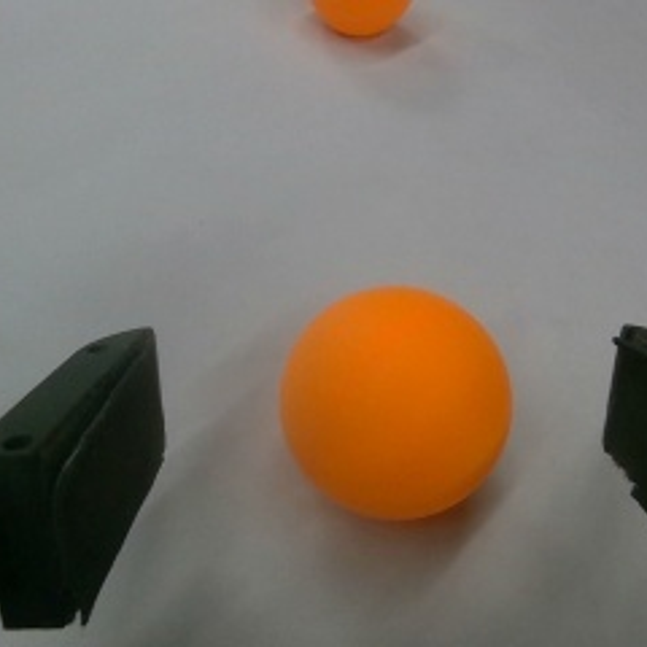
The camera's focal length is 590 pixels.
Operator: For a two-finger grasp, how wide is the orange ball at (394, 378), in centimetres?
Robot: 3.7 centimeters.
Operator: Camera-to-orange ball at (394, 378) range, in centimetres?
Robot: 8.7 centimeters.
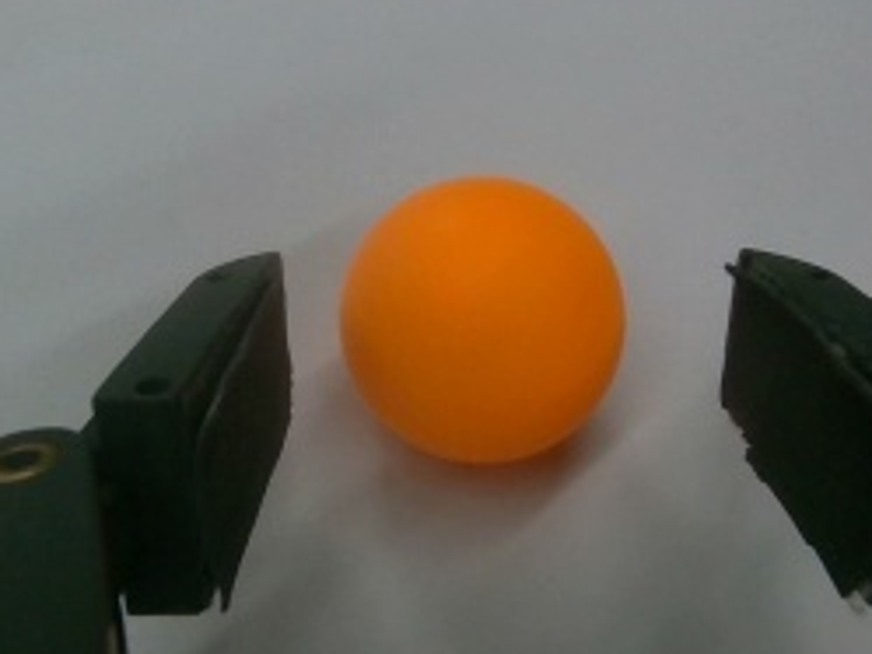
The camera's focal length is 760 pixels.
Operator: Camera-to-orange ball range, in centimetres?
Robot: 9.2 centimeters.
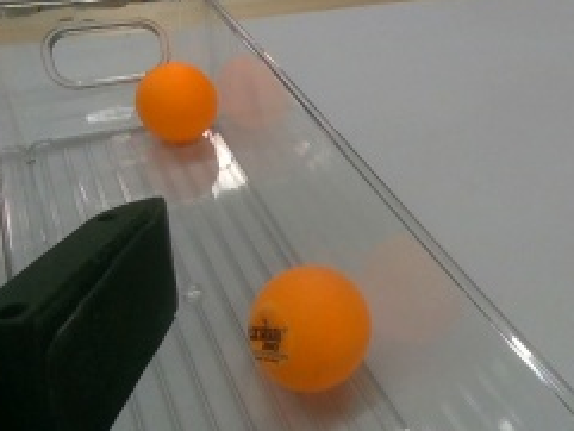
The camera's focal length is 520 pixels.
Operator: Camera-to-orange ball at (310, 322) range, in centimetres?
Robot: 15.3 centimeters.
